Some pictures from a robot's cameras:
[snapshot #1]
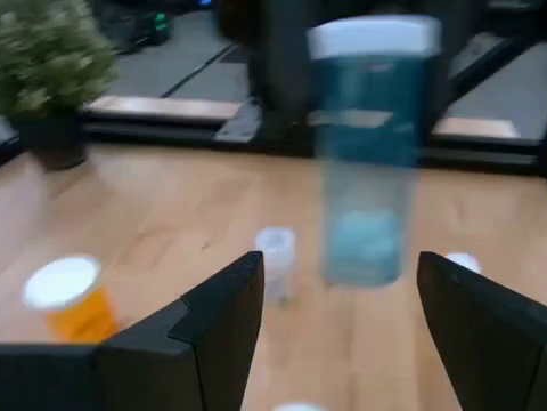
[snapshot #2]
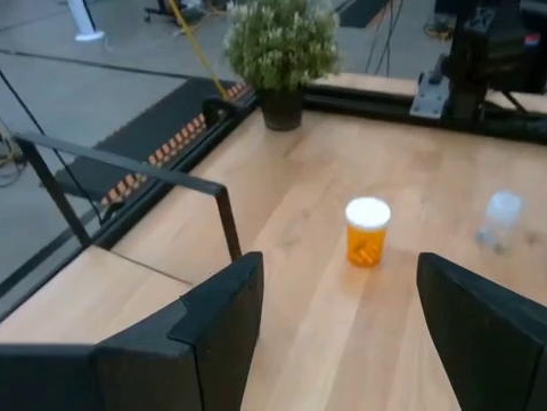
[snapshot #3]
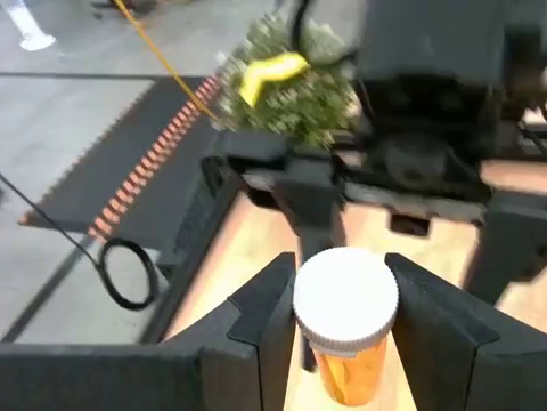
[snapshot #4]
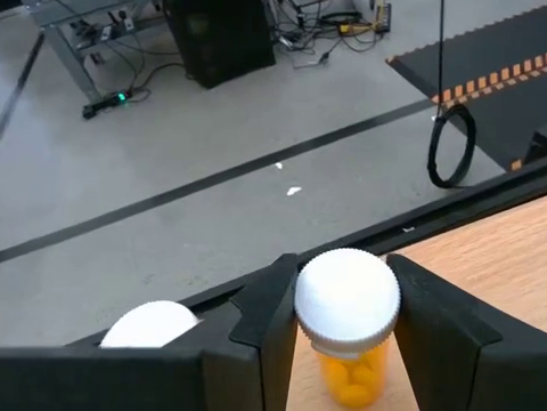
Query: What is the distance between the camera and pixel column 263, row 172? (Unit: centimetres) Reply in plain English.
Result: Looking through the camera, pixel column 263, row 172 is about 153.6 centimeters away.
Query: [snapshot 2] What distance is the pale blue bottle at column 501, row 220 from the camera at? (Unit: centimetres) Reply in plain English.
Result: The z-distance from the camera to the pale blue bottle at column 501, row 220 is 36.8 centimeters.
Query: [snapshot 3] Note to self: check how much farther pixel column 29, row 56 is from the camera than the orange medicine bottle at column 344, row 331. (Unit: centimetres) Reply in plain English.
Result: Relative to the orange medicine bottle at column 344, row 331, pixel column 29, row 56 is further back by 340.4 centimeters.
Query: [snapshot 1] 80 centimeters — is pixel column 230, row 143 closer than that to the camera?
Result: Yep.
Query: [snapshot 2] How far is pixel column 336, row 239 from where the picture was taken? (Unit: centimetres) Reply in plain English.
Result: From where the picture was taken, pixel column 336, row 239 is about 43.4 centimeters away.
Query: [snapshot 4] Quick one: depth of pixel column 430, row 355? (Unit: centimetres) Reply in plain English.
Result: Seen from the camera, pixel column 430, row 355 lies at a depth of 7.3 centimeters.
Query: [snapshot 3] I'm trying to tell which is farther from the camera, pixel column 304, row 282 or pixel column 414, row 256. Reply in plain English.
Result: Checking pixel column 304, row 282 against pixel column 414, row 256, the farther from the camera turns out to be pixel column 414, row 256.
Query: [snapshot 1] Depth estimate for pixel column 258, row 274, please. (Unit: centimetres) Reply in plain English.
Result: Judging by eye, pixel column 258, row 274 is 9.7 centimeters from the camera.
